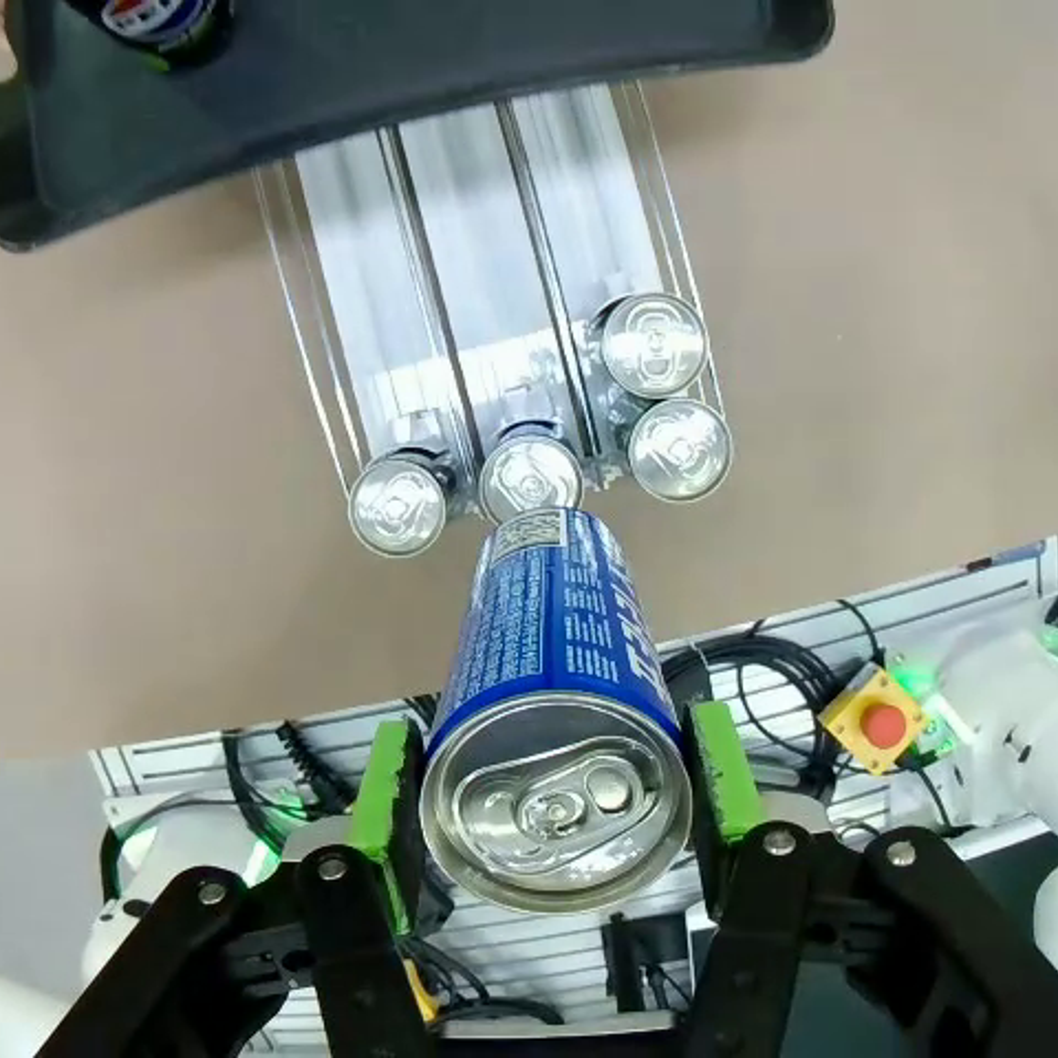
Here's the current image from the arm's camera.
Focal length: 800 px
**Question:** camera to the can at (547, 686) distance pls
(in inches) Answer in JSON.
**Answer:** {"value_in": 5}

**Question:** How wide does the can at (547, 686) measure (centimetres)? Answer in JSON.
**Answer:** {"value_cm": 4}

